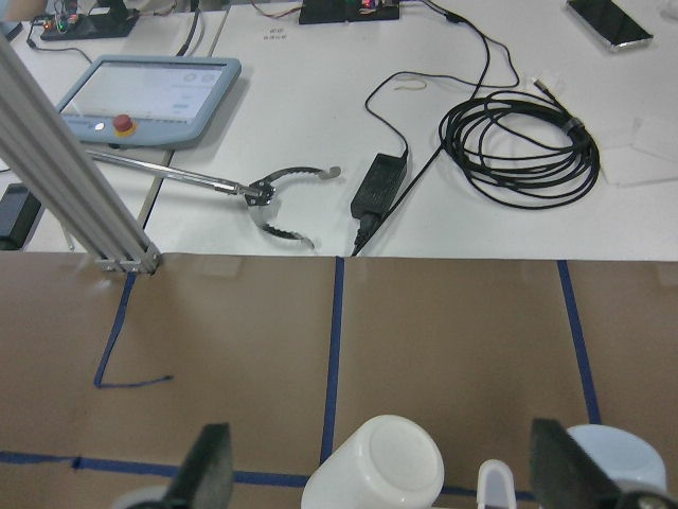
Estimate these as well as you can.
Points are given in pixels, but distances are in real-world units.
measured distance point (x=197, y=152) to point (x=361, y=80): 11.9 in
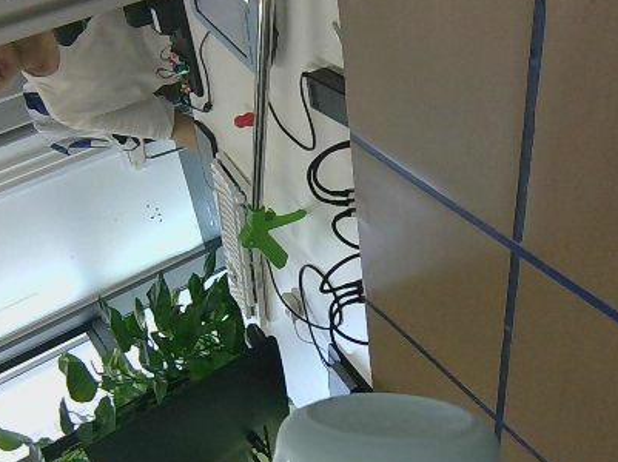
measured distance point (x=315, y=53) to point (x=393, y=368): 16.3 in
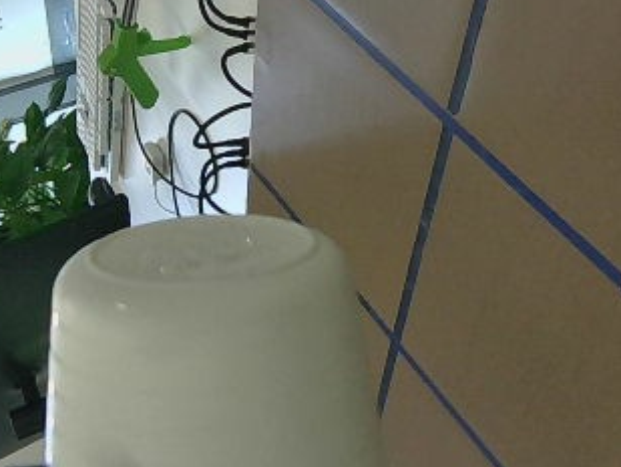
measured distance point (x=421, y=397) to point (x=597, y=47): 15.3 in
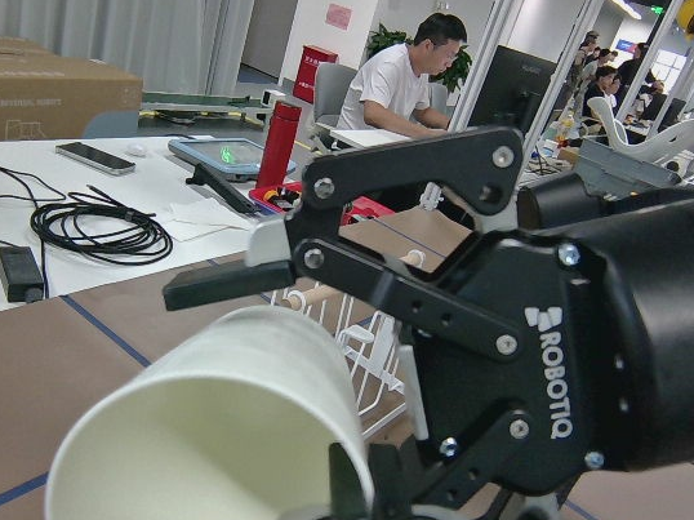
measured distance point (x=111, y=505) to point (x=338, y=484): 2.9 in
